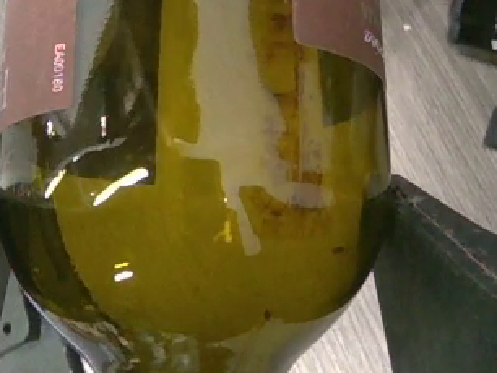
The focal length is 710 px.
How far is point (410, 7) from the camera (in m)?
0.316
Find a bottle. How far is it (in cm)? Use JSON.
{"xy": [195, 150], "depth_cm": 10.4}
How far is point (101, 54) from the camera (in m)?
0.108
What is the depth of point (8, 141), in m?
0.116
